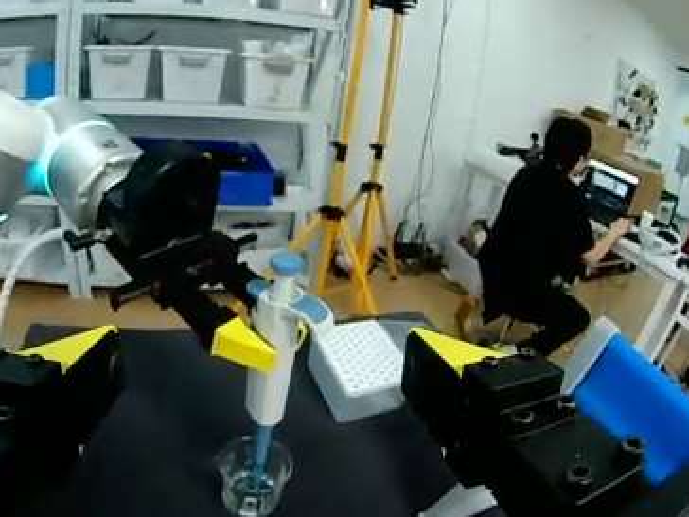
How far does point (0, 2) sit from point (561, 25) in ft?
12.345

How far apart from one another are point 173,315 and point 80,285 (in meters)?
0.495

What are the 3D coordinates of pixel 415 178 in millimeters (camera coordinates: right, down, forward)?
(482, -514, 2610)

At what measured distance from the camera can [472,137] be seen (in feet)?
8.696

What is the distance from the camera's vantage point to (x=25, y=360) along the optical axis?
0.069m

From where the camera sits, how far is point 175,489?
352 mm

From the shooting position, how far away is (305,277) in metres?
2.116

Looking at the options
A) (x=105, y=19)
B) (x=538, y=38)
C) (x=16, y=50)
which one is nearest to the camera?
(x=16, y=50)

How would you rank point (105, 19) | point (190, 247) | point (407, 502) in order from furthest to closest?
point (105, 19), point (407, 502), point (190, 247)

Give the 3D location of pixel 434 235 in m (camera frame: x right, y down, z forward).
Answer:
(0.668, -0.152, 2.913)

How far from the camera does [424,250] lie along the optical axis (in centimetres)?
279.2

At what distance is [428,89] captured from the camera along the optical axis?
7.732ft

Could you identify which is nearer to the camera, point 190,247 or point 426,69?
point 190,247

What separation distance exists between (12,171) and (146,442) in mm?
333

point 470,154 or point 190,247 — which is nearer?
point 190,247

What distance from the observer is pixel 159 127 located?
6.178 ft

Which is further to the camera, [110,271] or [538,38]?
[538,38]

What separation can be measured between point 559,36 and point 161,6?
2993mm

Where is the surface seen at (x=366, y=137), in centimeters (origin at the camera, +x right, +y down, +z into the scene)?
(14.2, -71.4, 231.0)

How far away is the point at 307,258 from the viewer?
209.9cm

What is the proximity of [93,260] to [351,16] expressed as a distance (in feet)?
5.314

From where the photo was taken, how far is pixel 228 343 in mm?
236

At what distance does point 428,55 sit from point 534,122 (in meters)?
1.181
